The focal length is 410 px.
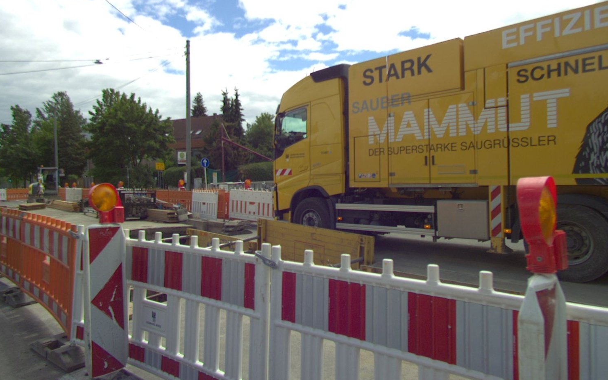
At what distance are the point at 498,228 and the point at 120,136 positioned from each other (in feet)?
130

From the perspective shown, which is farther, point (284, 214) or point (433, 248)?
point (284, 214)

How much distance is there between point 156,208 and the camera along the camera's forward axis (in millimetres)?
14018

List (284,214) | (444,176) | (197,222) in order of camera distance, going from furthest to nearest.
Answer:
(197,222) → (284,214) → (444,176)

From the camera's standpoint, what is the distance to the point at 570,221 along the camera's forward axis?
52.4 inches

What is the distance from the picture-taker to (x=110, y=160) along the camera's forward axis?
3977 cm

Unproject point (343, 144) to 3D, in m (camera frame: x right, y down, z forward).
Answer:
(0.78, -0.89, 8.28)

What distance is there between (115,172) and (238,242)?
38.7 metres

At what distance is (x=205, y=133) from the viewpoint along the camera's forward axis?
58056 millimetres

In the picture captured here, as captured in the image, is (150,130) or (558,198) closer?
(558,198)

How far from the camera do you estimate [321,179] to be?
8629 mm

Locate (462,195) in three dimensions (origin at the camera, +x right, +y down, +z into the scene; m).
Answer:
(2.73, 0.08, 7.31)

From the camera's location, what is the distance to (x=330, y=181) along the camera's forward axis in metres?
8.53

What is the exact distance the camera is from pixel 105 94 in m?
45.5

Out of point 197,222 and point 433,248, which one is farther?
point 197,222

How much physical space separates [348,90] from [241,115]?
31.4 metres

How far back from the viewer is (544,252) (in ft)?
26.2

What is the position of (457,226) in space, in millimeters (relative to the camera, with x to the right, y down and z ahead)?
(3133, 722, 8669)

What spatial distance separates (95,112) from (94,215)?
3715cm

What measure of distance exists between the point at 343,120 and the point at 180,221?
6390mm

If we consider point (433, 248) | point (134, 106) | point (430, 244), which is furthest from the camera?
point (134, 106)

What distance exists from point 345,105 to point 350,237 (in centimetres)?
260

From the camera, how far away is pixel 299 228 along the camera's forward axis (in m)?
8.34
